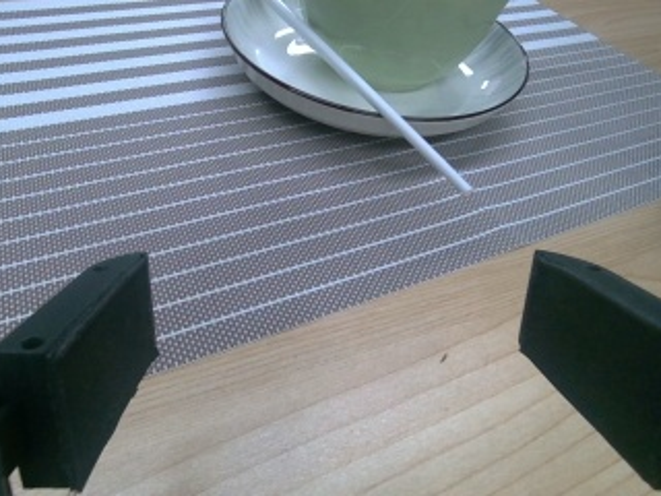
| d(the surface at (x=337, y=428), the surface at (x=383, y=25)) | 0.18 m |
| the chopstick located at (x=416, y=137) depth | 0.19 m |
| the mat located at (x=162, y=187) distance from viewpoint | 0.20 m |
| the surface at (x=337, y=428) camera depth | 0.15 m |
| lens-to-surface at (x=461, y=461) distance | 0.15 m |
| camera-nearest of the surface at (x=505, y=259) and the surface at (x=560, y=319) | The surface at (x=560, y=319) |
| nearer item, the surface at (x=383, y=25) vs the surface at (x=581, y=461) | The surface at (x=581, y=461) |
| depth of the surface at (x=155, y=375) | 0.15 m |
